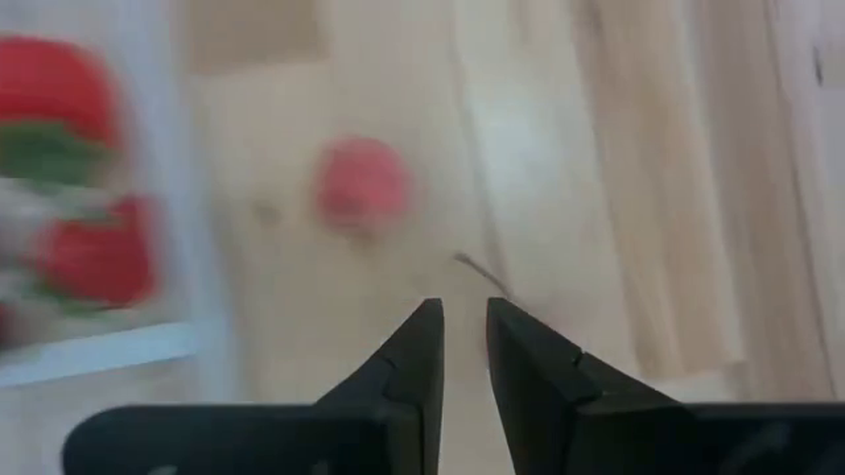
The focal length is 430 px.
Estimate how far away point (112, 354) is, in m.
0.142
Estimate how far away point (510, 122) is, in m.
0.151
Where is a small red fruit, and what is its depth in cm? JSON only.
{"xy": [361, 186], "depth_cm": 13.2}
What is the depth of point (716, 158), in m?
0.159
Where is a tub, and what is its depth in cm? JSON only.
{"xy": [173, 337], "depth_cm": 14.3}
